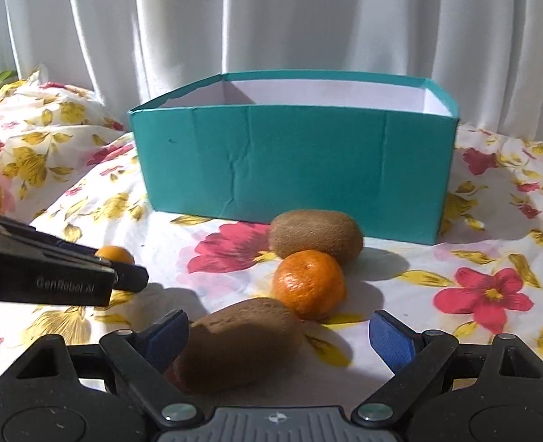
From the tangerine at (310, 285), how far is the brown kiwi at (239, 349)?
Answer: 59 mm
From point (366, 123), how far is point (535, 263)?
Answer: 191 mm
From point (229, 189), how far is point (410, 47)?
Answer: 390 mm
From point (273, 57), how far is point (399, 84)?
Answer: 222 mm
For this image, is the camera closer to the tangerine at (310, 285) or not, when compared with the brown kiwi at (239, 349)? (Y/N)
Answer: N
What depth would a depth sensor at the camera report for point (159, 105)?
Answer: 330 mm
What's the z-distance of point (273, 57) from the camera?
Answer: 495 mm
Estimate depth: point (399, 84).
Answer: 368 mm
